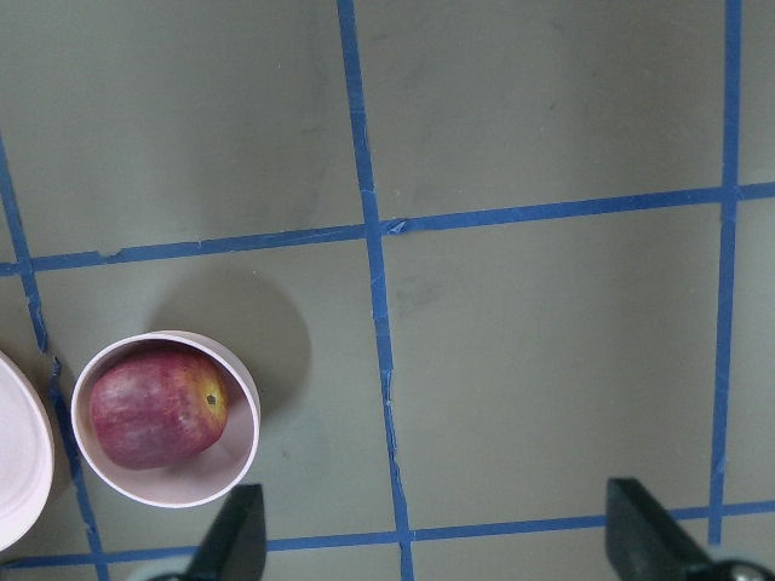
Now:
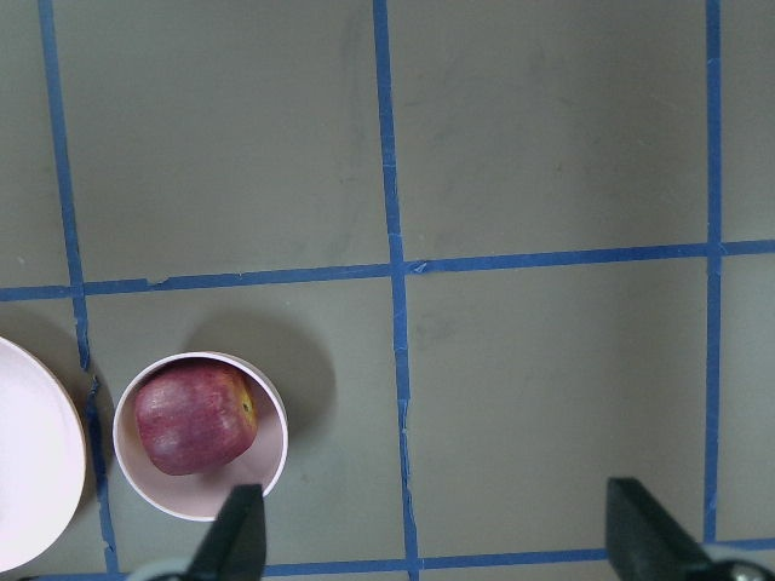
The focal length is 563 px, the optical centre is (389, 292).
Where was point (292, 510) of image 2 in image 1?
[275, 486]
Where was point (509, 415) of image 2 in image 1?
[500, 383]
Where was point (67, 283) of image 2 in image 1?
[13, 260]
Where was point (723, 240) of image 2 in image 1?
[740, 182]
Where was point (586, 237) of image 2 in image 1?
[584, 186]
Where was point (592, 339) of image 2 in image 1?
[591, 299]
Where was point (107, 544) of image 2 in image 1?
[87, 525]
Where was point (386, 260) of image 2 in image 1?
[360, 221]
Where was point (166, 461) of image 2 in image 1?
[129, 450]
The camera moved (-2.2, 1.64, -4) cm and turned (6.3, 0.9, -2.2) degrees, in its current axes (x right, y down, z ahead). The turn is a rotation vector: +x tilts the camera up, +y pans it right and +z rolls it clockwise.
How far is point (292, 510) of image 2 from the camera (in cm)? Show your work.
Match in image 1: (275, 486)
Lens distortion: small
With the camera's turn undone = (275, 486) rotated by (-6.3, -0.9, 2.2) degrees = (251, 554)
Parallax in y = 554 − 510 = 44 px
Pixels from centre = 554 − 292 = 262 px
Depth = (focal length × move down − pixels from centre × move ahead) / parallax = (563 × 1.64 − 262 × (-4)) / 44 = (923.32 − (-1048)) / 44 = 1971.32 / 44 = 44.8 cm
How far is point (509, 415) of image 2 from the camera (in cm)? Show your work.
Match in image 1: (500, 383)
Lens distortion: small
With the camera's turn undone = (500, 383) rotated by (-6.3, -0.9, 2.2) degrees = (489, 452)
Parallax in y = 452 − 415 = 37 px
Pixels from centre = 452 − 292 = 160 px
Depth = (focal length × move down − pixels from centre × move ahead) / parallax = (563 × 1.64 − 160 × (-4)) / 37 = (923.32 − (-640)) / 37 = 1563.32 / 37 = 42.3 cm
